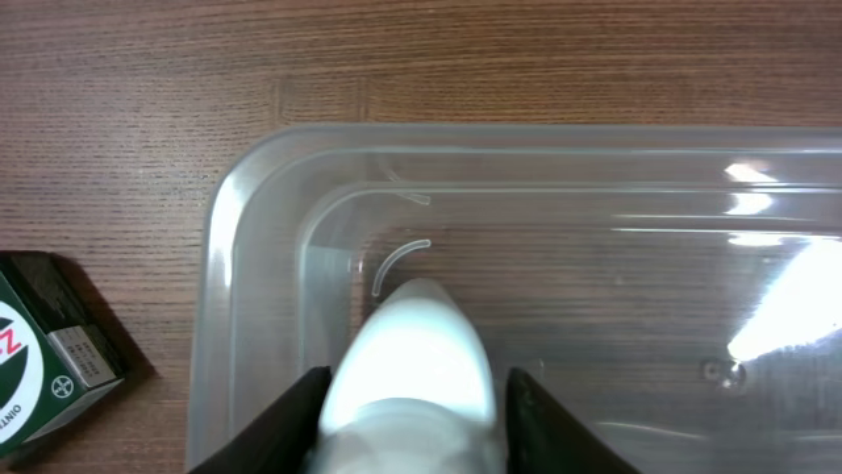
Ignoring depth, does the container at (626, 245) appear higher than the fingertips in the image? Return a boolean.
True.

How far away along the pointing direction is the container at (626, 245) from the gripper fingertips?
3.3 inches.

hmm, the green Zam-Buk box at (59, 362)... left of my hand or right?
Left.

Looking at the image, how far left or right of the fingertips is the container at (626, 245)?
3.3 inches right.

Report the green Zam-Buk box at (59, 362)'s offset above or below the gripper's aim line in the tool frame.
1.3 inches down.

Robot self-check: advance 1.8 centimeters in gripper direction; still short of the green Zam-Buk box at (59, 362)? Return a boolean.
True

